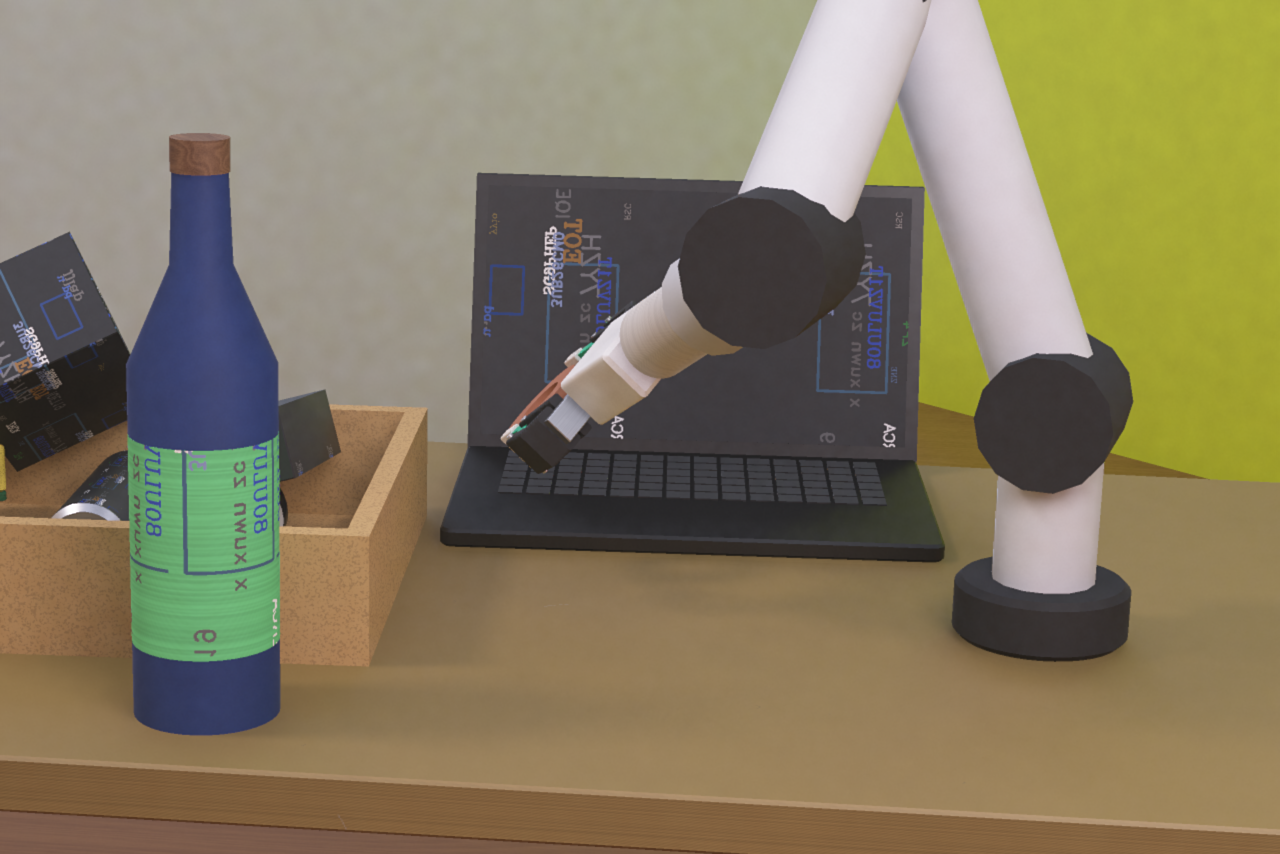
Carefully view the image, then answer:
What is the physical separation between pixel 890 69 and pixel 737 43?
377.1 cm

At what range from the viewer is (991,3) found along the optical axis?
4979 mm

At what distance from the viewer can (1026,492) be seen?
4.679ft

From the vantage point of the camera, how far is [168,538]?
1.253m

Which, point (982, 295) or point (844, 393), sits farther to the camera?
point (844, 393)

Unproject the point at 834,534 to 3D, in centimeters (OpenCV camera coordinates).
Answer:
(12.6, 7.0, 162.0)

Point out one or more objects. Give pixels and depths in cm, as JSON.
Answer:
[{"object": "laptop", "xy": [711, 427], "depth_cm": 181.3}]

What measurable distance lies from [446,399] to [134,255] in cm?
74.4

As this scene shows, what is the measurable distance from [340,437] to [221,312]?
0.415 metres

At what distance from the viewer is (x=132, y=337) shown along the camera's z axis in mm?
4287

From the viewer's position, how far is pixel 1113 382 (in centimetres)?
142.0

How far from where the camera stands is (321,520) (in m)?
1.649

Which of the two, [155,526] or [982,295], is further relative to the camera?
[982,295]

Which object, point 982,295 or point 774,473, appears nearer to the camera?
point 982,295

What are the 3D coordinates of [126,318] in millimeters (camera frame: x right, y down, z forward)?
(-876, -185, 4271)

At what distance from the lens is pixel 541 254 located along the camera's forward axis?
1818 mm

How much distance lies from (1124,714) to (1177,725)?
2.9 centimetres

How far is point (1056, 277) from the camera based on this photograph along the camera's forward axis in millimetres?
1410
